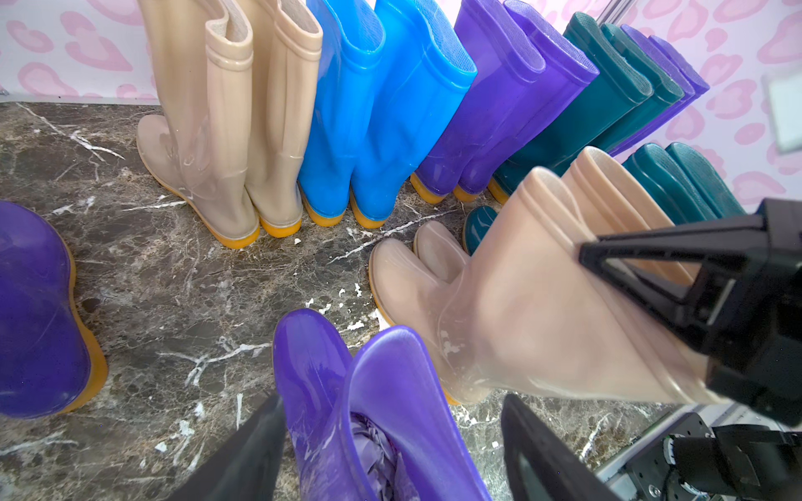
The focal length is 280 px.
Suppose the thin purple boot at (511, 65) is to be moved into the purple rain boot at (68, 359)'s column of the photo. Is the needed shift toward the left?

yes

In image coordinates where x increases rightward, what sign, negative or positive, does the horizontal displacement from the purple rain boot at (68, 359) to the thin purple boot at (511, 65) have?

positive

